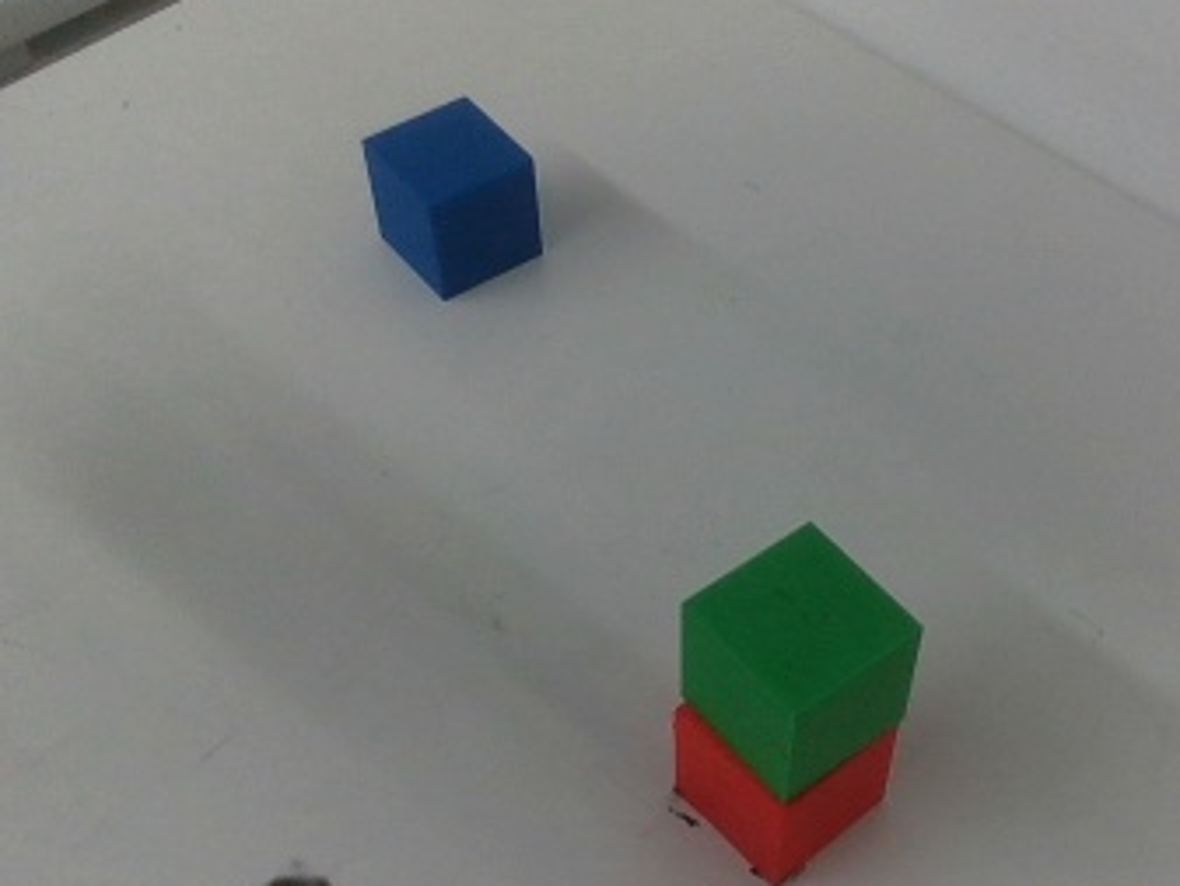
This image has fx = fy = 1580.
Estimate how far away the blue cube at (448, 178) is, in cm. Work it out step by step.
Physical span ≈ 6.8 cm
Opposite edges: (421, 116), (491, 277)
Apparent span = √((491 - 421)² + (277 - 116)²) = 176 px
Distance = focal length × physical span / apparent span = 1580 × 6.8 / 176 = 61.0 cm
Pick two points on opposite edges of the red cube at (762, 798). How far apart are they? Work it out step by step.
Physical span ≈ 6.3 cm
Opposite edges: (676, 788), (867, 811)
Apparent span = √((867 - 676)² + (811 - 788)²) = 192 px
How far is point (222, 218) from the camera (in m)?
0.675
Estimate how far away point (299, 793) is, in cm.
52.4
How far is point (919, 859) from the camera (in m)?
0.519
